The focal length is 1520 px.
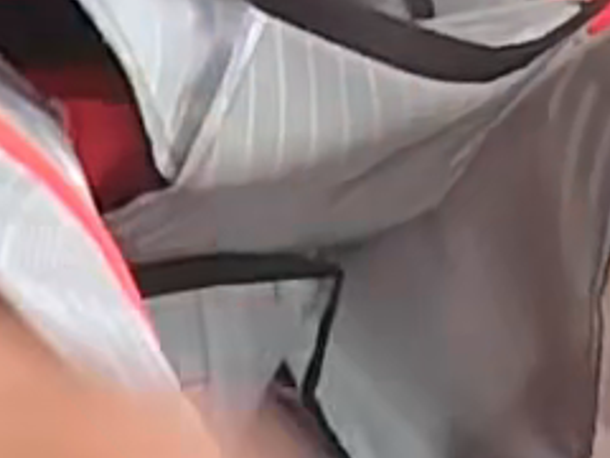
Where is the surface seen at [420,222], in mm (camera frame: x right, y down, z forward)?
(39, -2, 512)

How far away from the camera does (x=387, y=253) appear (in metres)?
0.519

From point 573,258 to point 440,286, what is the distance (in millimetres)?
54

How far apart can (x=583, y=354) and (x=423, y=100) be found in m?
0.141

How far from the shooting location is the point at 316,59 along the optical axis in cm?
39.6

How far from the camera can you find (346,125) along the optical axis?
15.84 inches

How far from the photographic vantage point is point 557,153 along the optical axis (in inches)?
18.53

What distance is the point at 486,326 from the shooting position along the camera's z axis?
1.694 feet

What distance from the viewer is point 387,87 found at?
1.301ft

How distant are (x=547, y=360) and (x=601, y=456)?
0.071 meters

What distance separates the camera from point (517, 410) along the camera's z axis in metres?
0.531

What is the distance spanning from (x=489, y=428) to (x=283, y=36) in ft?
0.655

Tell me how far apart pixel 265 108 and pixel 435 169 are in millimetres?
102

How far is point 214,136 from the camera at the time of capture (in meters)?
0.394

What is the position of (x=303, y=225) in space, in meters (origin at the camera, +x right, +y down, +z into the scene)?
(0.000, -0.001, 0.491)

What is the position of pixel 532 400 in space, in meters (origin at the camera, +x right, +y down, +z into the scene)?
(0.079, 0.059, 0.525)

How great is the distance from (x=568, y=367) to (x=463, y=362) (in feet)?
0.125

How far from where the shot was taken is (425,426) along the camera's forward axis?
1.798 ft
